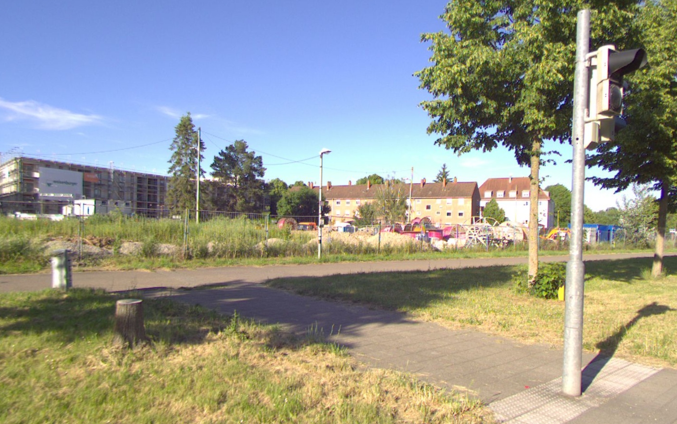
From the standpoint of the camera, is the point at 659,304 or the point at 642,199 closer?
the point at 659,304

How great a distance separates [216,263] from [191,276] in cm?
352

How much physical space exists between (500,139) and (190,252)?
11.3 metres

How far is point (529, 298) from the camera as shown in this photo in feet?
37.7

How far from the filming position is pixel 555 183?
1300cm

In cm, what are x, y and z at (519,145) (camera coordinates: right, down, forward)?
(530, -188, 1434)

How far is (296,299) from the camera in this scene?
9547mm

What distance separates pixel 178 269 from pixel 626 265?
2060cm

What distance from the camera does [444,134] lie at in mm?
12284

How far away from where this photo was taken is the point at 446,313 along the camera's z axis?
27.0 ft

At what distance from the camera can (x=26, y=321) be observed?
6560 mm

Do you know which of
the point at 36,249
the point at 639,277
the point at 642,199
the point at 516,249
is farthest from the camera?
the point at 642,199

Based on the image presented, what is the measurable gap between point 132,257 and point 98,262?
1.05 m

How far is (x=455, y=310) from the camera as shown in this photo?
8.59m

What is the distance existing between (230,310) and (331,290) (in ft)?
9.93

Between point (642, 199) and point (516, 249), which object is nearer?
point (516, 249)

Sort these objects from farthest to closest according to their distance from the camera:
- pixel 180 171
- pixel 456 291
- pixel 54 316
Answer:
pixel 180 171 → pixel 456 291 → pixel 54 316

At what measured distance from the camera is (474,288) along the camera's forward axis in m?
12.4

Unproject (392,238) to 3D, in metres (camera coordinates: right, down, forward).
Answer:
(3.51, 1.68, 31.11)

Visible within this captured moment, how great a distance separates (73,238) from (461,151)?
49.7ft

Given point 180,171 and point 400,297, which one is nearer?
point 400,297

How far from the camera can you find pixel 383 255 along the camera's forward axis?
869 inches

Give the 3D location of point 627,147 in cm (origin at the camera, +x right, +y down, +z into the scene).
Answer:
(1033, -220, 1762)
